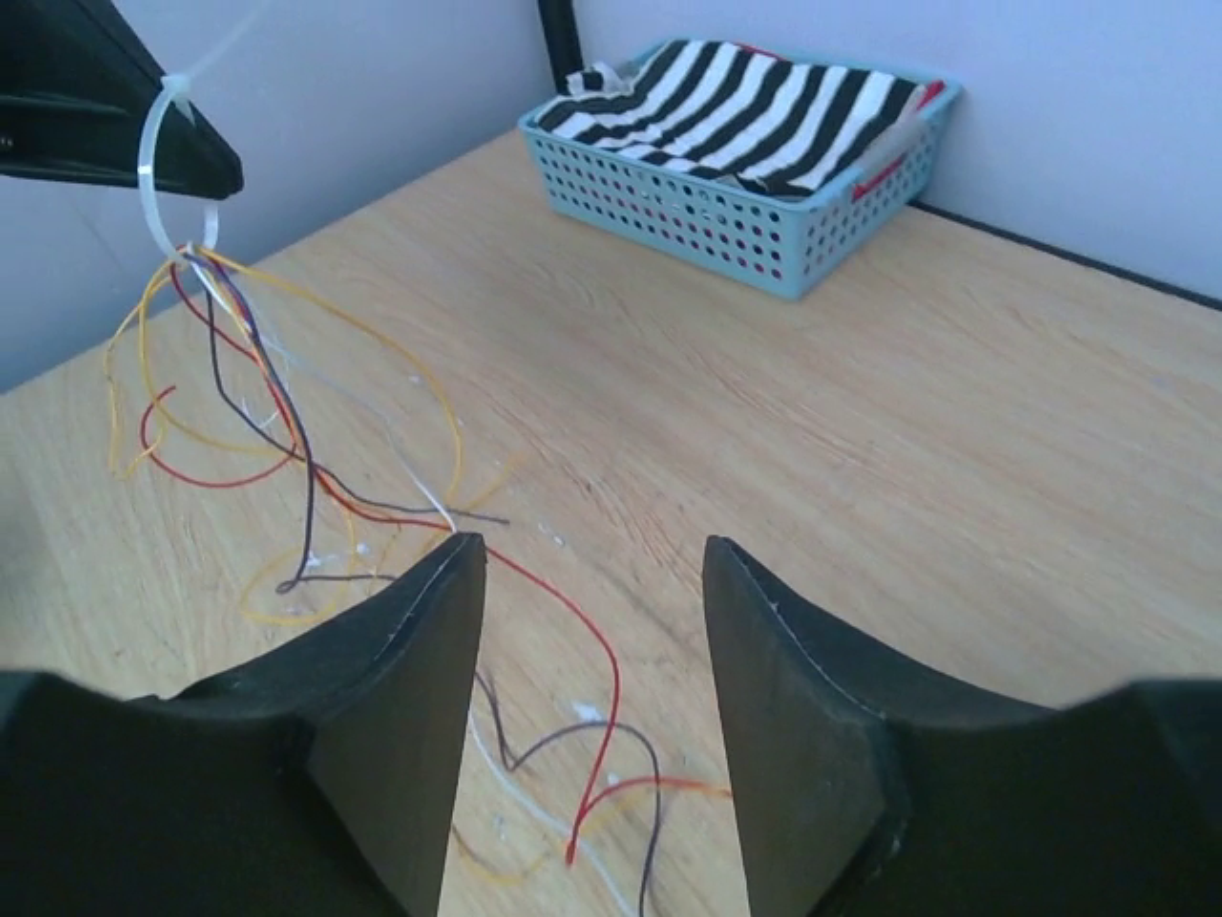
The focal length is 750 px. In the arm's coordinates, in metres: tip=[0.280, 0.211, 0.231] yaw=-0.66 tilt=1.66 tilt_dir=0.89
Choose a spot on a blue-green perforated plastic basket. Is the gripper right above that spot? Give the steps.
Blue-green perforated plastic basket: at (778, 247)
Going straight down, the gripper lands at: (711, 884)
Gap right in the picture ~ 0.087 m
Gap up in the picture ~ 0.372 m
Picture right, in the arm's axes = (cos(yaw), sin(yaw)) = (cos(-0.66), sin(-0.66)) = (0.790, -0.613)
Picture up, in the arm's axes = (-sin(yaw), cos(yaw)) = (0.613, 0.790)
Move = gap right * picture right + gap up * picture up = 0.087 * (0.790, -0.613) + 0.372 * (0.613, 0.790) = (0.297, 0.241) m
Target = tip + move = (0.280, 0.211) + (0.297, 0.241) = (0.577, 0.452) m
Distance to move = sqrt(0.297**2 + 0.241**2) = 0.382 m
Lined up (within 0.02 m)? 0.382 >= 0.02, so no
